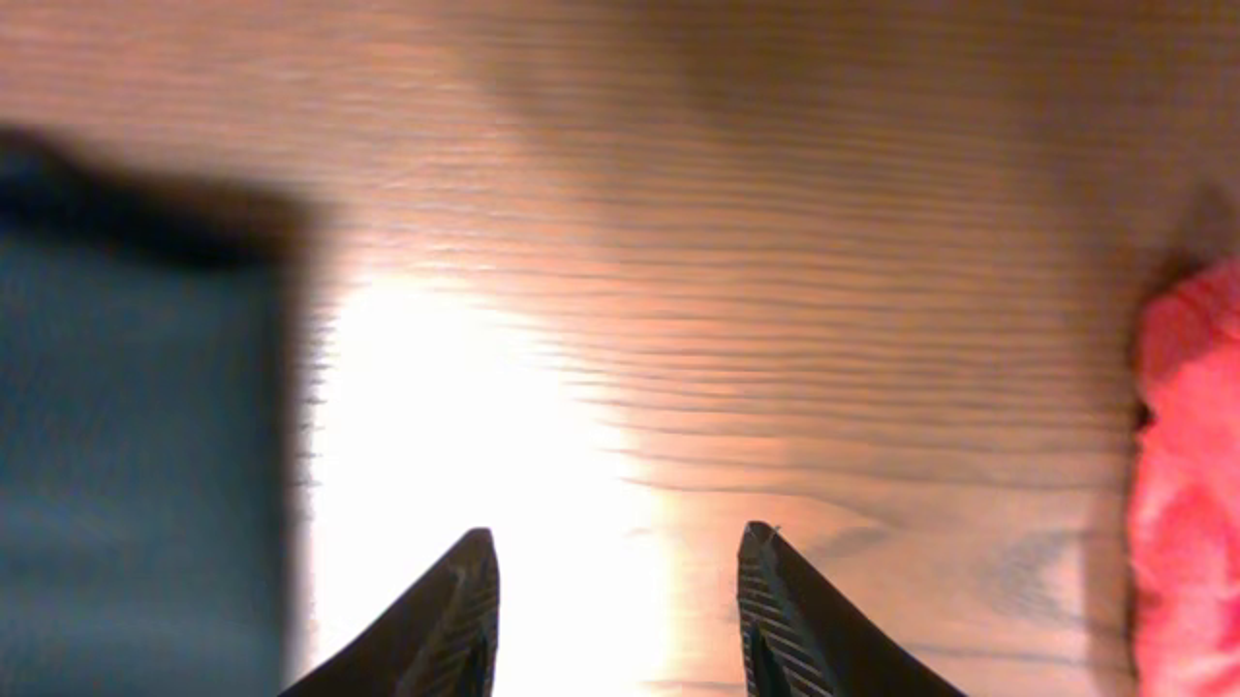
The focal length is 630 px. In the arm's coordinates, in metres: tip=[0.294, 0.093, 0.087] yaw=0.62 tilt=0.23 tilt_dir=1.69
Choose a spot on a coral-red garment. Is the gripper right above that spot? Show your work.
Coral-red garment: at (1186, 492)
Going straight down, the gripper lands at: (579, 385)
Offset right in the picture: about 0.204 m
Offset up in the picture: about -0.041 m
Picture right, in the arm's axes = (cos(yaw), sin(yaw)) = (cos(0.62), sin(0.62)) = (0.814, 0.581)
Picture up, in the arm's axes = (-sin(yaw), cos(yaw)) = (-0.581, 0.814)
Move = offset right * picture right + offset up * picture up = 0.204 * (0.814, 0.581) + (-0.041) * (-0.581, 0.814) = (0.190, 0.085) m
Target = tip + move = (0.294, 0.093) + (0.190, 0.085) = (0.484, 0.178) m
Length of the move = sqrt(0.190^2 + 0.085^2) = 0.208 m
Lined up (within 0.02 m)? 0.208 >= 0.02, so no
